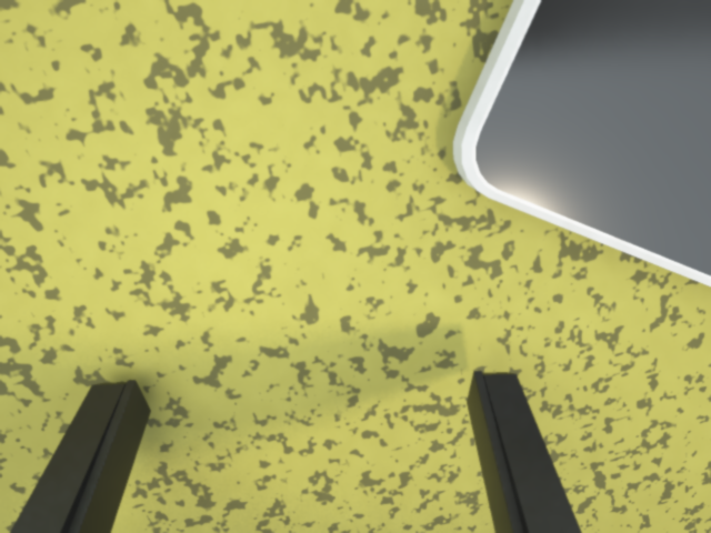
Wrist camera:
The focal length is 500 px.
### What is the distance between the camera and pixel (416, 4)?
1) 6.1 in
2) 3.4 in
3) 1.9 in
2

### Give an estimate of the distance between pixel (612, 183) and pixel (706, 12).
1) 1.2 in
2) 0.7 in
1

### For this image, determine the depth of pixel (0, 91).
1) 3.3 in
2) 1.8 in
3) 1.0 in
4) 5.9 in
1

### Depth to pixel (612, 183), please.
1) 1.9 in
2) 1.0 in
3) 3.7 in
3

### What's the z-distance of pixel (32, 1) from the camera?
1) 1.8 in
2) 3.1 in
2

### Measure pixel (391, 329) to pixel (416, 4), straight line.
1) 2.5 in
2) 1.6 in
1

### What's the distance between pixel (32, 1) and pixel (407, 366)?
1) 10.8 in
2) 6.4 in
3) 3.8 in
3

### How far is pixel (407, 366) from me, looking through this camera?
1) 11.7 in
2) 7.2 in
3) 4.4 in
3

